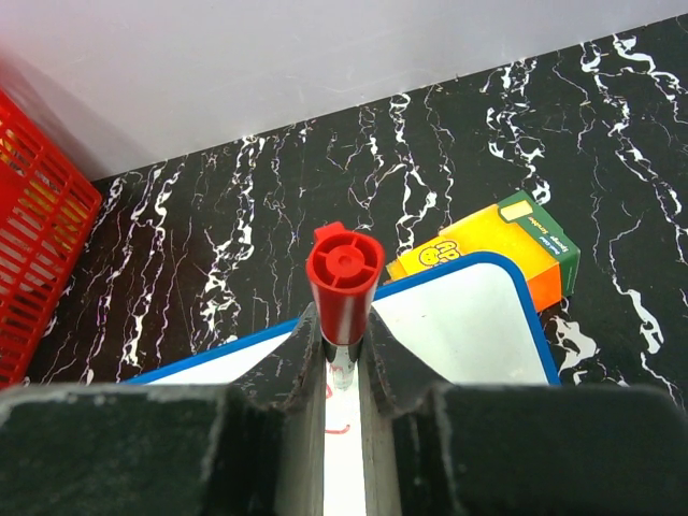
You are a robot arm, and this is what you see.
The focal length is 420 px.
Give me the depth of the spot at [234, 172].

About 22.5 in from the camera.

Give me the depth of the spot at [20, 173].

About 20.2 in from the camera.

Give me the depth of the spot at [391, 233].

About 17.1 in from the camera.

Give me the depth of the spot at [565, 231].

About 14.7 in from the camera.

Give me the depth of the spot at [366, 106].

About 21.7 in from the camera.

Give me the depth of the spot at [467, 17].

About 18.2 in from the camera.

